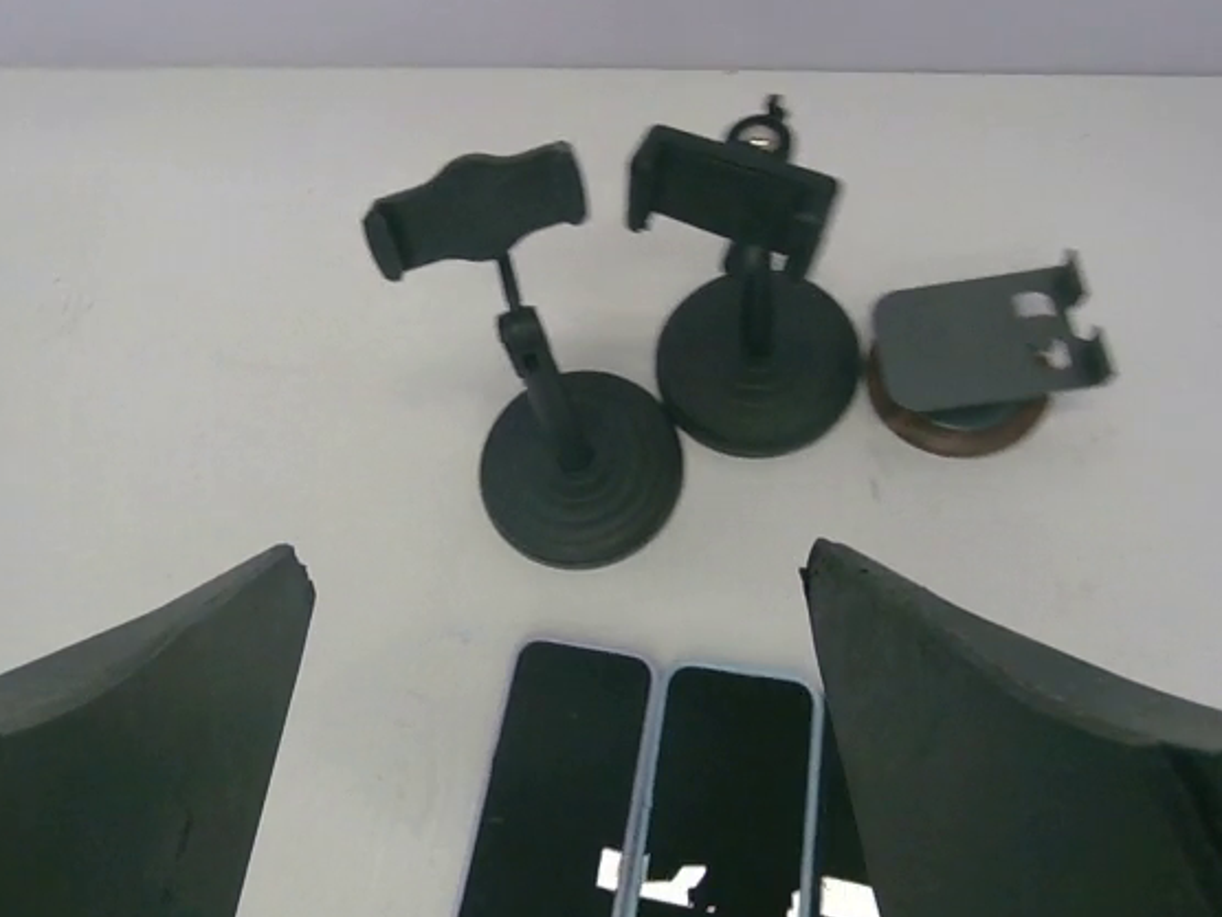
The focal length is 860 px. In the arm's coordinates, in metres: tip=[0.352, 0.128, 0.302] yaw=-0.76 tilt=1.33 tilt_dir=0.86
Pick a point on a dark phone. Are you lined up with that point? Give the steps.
Dark phone: at (535, 909)
Spot straight below the gripper: (675, 750)
Gap right in the image ≈ -0.066 m
Gap up in the image ≈ -0.067 m
Image right, in the arm's axes = (cos(yaw), sin(yaw)) = (cos(-0.76), sin(-0.76)) = (0.725, -0.689)
Image up, in the arm's axes = (-sin(yaw), cos(yaw)) = (0.689, 0.725)
Move = gap right × image right + gap up × image up = -0.066 × (0.725, -0.689) + (-0.067) × (0.689, 0.725) = (-0.094, -0.003) m
Target = tip + move = (0.352, 0.128) + (-0.094, -0.003) = (0.258, 0.125) m
Distance to move = √((-0.094)² + (-0.003)²) = 0.094 m
Lined up (within 0.02 m)? 0.094 ≥ 0.02, so no
